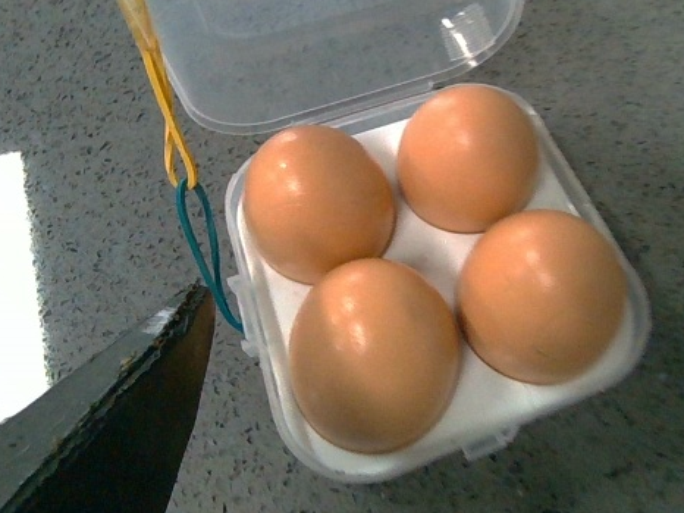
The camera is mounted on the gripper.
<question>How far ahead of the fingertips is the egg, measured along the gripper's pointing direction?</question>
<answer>1.4 centimeters</answer>
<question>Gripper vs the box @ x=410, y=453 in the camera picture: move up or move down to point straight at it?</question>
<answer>Down</answer>
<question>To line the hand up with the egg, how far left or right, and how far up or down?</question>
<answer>Left 1.2 centimeters / down 2.8 centimeters</answer>
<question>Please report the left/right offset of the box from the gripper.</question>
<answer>Left 0.4 centimeters</answer>
